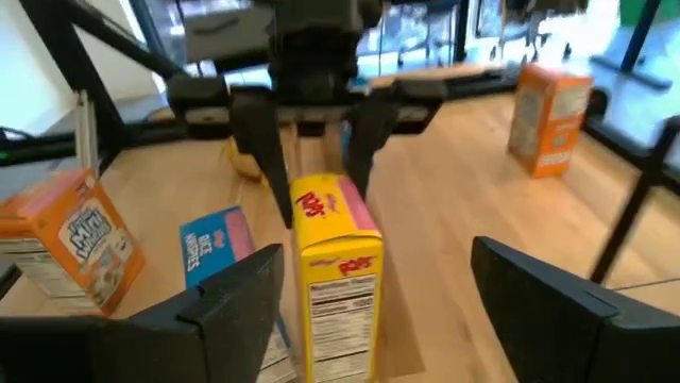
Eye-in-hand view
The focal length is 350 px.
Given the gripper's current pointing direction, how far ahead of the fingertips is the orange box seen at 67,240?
~15.3 cm
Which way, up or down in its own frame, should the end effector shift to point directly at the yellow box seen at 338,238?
down
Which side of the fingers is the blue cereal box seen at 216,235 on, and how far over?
9.4 cm left
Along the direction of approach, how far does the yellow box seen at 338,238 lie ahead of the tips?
~6.0 cm
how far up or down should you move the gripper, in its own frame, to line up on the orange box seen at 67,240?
8.0 cm down
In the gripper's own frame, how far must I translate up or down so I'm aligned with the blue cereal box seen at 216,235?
4.6 cm down
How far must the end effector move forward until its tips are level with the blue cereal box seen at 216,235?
~9.9 cm
